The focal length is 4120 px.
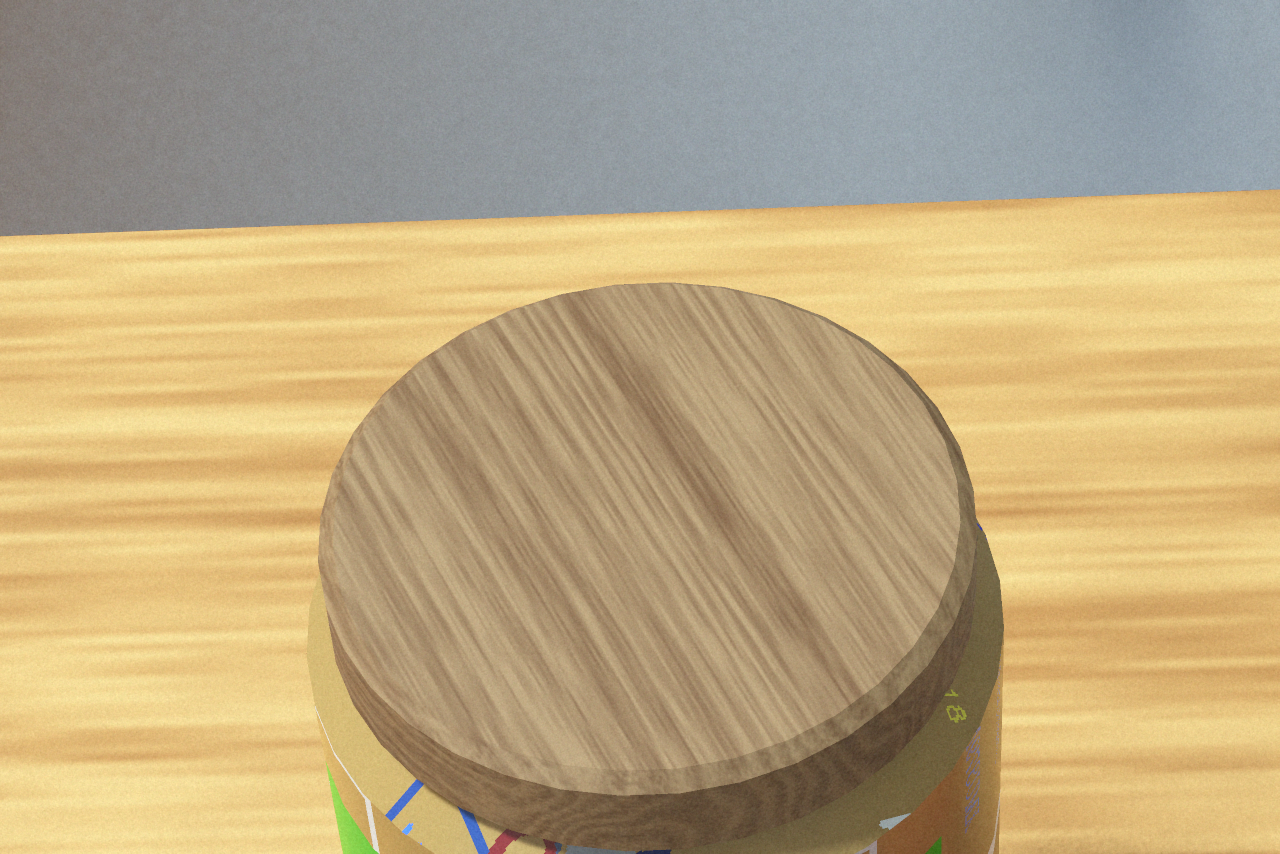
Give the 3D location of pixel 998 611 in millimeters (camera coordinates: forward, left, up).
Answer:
(501, -44, -22)

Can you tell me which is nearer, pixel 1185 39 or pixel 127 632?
pixel 127 632

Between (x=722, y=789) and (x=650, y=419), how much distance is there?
54mm

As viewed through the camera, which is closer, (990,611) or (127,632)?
(990,611)

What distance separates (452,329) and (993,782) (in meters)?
0.226

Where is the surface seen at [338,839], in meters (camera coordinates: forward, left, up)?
(0.646, 0.047, -0.065)

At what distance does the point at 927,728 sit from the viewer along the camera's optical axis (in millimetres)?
486

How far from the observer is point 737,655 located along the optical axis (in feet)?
1.557

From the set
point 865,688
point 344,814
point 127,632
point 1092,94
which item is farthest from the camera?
point 1092,94

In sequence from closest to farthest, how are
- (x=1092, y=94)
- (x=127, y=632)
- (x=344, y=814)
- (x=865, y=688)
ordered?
1. (x=865, y=688)
2. (x=344, y=814)
3. (x=127, y=632)
4. (x=1092, y=94)

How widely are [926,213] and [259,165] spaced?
4.486 ft

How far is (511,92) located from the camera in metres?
2.093

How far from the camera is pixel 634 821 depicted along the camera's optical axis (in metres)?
0.469

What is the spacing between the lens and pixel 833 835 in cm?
47.9

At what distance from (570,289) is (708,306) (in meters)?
0.210

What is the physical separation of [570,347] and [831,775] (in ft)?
0.222

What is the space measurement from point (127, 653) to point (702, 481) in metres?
0.204

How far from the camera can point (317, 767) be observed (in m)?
0.655

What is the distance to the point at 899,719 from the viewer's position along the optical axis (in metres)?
0.475

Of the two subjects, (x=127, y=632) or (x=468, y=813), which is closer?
(x=468, y=813)

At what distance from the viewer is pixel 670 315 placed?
0.509 m

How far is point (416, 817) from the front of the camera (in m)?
0.484

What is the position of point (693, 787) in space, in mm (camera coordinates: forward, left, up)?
(465, -6, -41)
